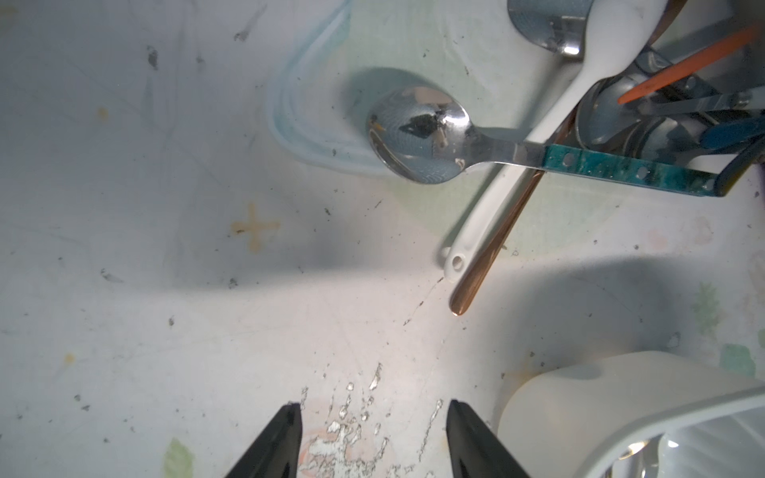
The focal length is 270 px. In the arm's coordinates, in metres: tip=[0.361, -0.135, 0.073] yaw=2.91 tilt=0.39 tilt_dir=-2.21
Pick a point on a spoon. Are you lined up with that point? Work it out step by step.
Spoon: pixel (418, 139)
Spot straight below the gripper: (360, 330)
Gap right in the picture ≈ 0.029 m
Gap up in the picture ≈ 0.096 m
Picture right, in the arm's axes = (cos(yaw), sin(yaw)) = (cos(2.91), sin(2.91)) = (-0.973, 0.230)
Picture up, in the arm's axes = (-sin(yaw), cos(yaw)) = (-0.230, -0.973)
Move = gap right * picture right + gap up * picture up = 0.029 * (-0.973, 0.230) + 0.096 * (-0.230, -0.973) = (-0.050, -0.087) m
Target = tip + move = (0.361, -0.135) + (-0.050, -0.087) = (0.311, -0.222) m
Distance to move = sqrt((-0.050)^2 + (-0.087)^2) = 0.100 m
Lined up (within 0.02 m)? 0.100 >= 0.02, so no
